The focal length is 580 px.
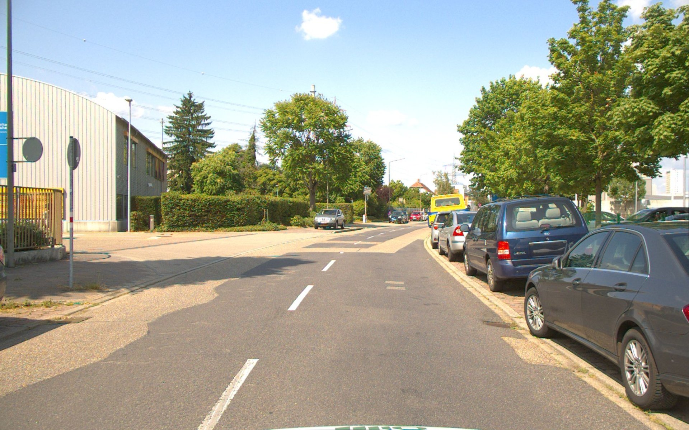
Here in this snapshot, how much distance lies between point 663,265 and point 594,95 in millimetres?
18987

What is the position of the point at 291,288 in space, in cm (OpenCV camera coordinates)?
(-110, 138, 1097)

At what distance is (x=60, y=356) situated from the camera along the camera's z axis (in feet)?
19.7

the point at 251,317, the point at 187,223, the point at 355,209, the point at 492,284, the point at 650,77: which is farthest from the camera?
the point at 355,209

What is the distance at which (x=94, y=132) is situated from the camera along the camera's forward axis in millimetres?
37332

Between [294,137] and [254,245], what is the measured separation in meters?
31.1

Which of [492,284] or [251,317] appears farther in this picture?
[492,284]

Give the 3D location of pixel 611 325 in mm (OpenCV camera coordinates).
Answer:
(2467, 1030, 5474)

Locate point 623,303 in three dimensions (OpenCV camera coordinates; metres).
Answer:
(2.43, 0.78, 5.15)

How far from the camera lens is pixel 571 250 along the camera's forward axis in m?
6.75

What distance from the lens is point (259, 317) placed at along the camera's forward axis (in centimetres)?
797

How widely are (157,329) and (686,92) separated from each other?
12184 mm

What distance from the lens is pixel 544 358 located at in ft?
20.2

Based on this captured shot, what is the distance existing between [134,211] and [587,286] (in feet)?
119

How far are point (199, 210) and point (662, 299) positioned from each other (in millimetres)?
36584

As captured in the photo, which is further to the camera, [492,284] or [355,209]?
[355,209]

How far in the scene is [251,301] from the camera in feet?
30.9

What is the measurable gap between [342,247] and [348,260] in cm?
597

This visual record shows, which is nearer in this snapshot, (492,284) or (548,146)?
(492,284)

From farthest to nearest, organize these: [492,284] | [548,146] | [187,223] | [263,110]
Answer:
[263,110]
[187,223]
[548,146]
[492,284]

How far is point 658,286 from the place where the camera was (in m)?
4.59

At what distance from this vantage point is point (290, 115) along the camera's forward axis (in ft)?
171

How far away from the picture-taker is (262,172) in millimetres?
77967
